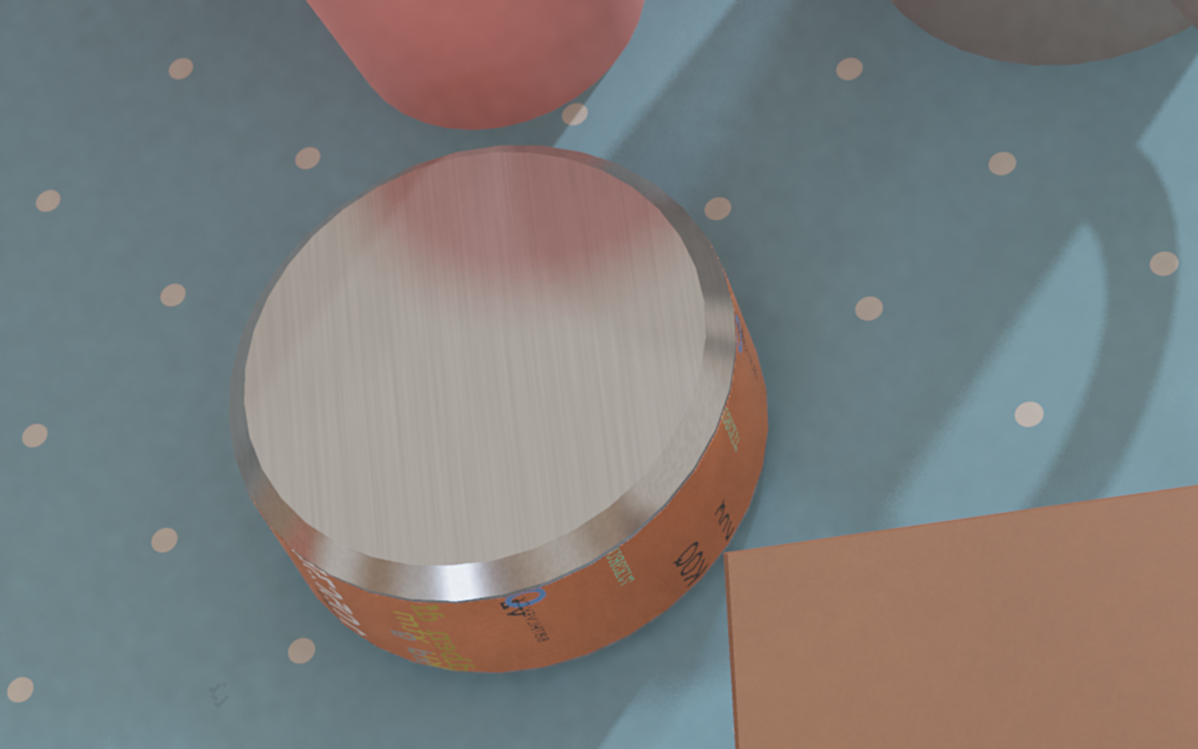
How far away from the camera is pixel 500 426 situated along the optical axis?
22.73 inches

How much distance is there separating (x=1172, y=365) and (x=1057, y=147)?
48mm

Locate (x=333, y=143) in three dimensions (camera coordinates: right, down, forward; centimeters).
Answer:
(-4.8, -4.2, 65.8)

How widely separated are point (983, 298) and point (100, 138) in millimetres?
171

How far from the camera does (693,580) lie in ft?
1.929

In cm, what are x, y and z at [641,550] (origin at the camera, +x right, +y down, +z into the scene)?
(0.7, 2.8, 57.1)

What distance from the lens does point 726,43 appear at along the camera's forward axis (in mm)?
648

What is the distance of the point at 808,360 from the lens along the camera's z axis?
0.611 m

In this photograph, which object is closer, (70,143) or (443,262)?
(443,262)

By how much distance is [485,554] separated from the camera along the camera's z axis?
566mm

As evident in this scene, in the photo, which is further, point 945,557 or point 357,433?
point 357,433

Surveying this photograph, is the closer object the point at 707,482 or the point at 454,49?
the point at 707,482

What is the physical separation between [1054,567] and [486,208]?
0.407ft

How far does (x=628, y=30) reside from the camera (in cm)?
65.1

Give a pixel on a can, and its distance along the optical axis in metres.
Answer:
[501, 409], 0.579 metres

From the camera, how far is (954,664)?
52.3 cm

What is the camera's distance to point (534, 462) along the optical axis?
57.2 centimetres

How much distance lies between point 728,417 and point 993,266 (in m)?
0.063
